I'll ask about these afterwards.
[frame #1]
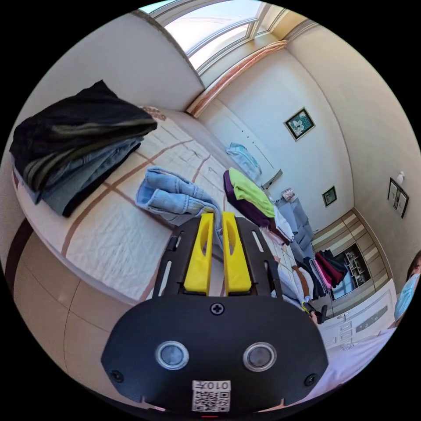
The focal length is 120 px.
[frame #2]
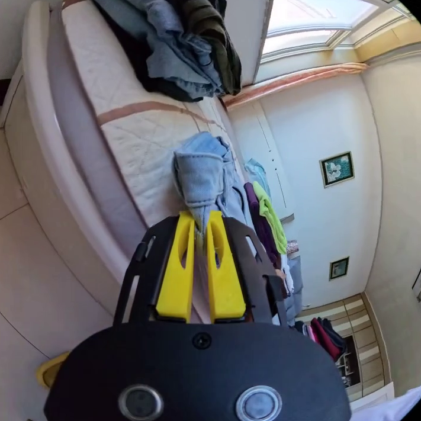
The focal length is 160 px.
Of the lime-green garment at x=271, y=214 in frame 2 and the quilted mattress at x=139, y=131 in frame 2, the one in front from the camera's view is the quilted mattress.
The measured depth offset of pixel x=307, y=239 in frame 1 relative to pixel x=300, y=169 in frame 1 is 0.891m.
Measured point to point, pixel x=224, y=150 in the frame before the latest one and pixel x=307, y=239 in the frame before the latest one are 3.973m apart.
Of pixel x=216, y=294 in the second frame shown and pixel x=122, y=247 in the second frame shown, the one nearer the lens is pixel x=216, y=294 in the second frame shown.
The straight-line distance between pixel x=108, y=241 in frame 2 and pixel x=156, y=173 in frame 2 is 0.128m.
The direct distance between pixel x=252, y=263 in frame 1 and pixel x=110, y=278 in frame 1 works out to 0.303m.
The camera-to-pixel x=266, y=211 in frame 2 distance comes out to 0.839m.
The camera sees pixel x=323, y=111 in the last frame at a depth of 2.195m.
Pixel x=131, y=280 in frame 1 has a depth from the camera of 0.219m.
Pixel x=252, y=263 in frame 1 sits 0.073m from the camera.
